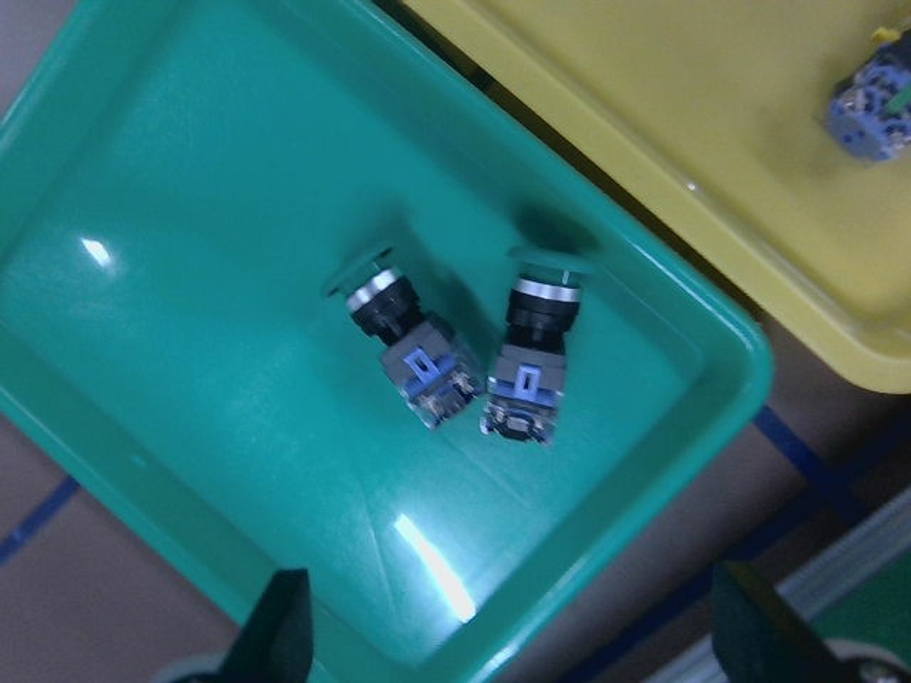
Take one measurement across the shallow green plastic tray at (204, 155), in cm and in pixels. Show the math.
True span ≈ 31.8 cm
Edges: (33, 77), (604, 564)
Apparent span = √((604 - 33)² + (564 - 77)²) = 750 px
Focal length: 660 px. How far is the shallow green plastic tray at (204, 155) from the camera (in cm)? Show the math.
Distance from the camera = focal length × true span / apparent span = 660 × 31.8 / 750 = 28.0 cm
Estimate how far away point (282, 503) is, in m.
0.32
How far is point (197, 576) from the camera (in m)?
0.30
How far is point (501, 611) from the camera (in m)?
0.30
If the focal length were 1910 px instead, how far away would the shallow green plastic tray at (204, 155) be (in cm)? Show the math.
Distance from the camera = focal length × true span / apparent span = 1910 × 31.8 / 750 = 81.0 cm
